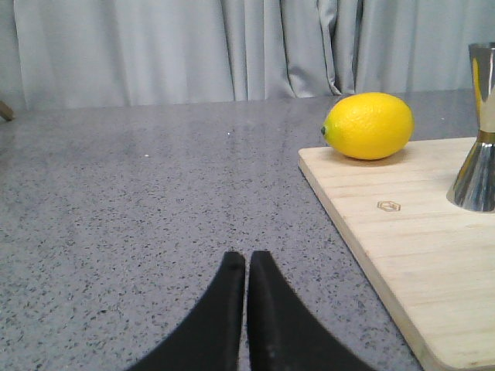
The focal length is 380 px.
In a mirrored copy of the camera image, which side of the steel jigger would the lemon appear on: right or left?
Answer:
Right
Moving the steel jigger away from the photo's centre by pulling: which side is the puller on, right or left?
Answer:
Right
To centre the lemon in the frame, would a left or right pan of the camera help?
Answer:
Right
